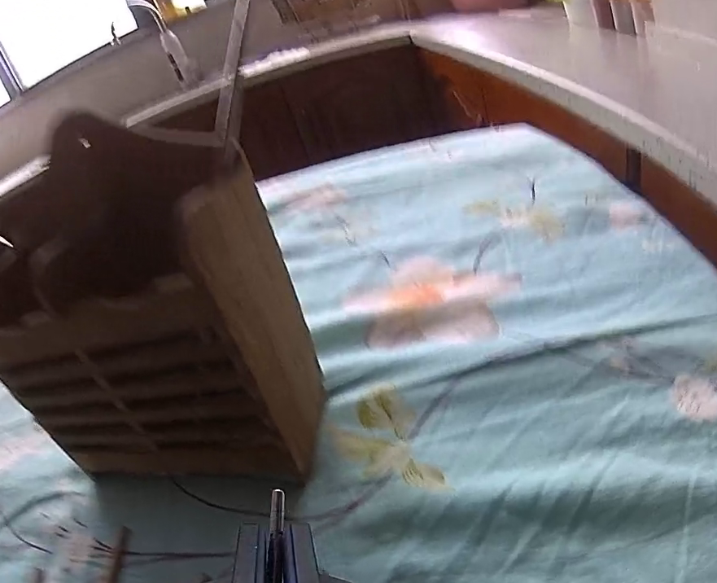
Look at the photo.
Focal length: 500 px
Input: Camera distance of the surface at (166, 540)? Use centimeters.
Output: From the viewpoint of this photo, the surface at (166, 540) is 19.3 cm away.
Input: Tell me how far it is between the surface at (277, 93) and the surface at (649, 461). Use centimeters.
Output: The surface at (277, 93) and the surface at (649, 461) sit about 113.9 cm from each other.
Input: Quick one: the surface at (435, 370) nearer the lens than the surface at (649, 461)? Yes or no?
Output: no
